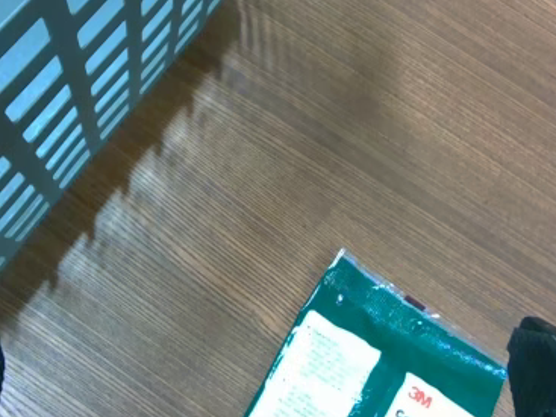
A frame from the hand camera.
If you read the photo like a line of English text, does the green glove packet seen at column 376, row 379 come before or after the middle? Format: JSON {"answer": "after"}
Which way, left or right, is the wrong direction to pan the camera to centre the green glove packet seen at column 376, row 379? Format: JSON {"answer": "left"}
